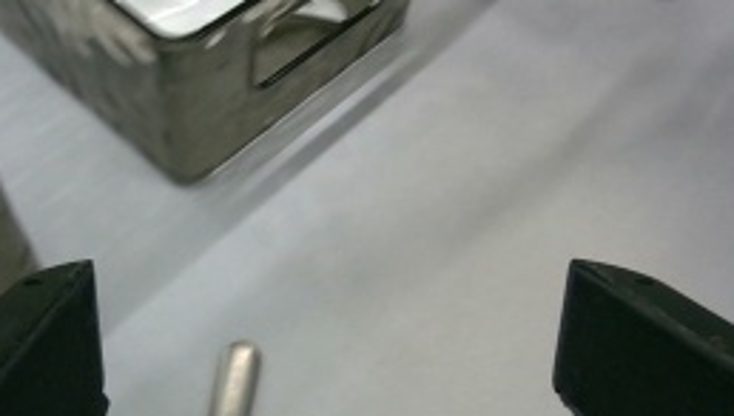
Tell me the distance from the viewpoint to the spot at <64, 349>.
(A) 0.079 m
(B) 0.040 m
(A) 0.079 m
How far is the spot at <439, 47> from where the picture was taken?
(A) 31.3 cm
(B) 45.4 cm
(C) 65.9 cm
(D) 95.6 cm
(A) 31.3 cm
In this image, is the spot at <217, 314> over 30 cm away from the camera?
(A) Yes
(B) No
(B) No
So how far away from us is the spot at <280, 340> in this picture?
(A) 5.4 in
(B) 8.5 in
(B) 8.5 in
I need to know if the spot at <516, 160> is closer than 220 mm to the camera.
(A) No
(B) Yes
(A) No
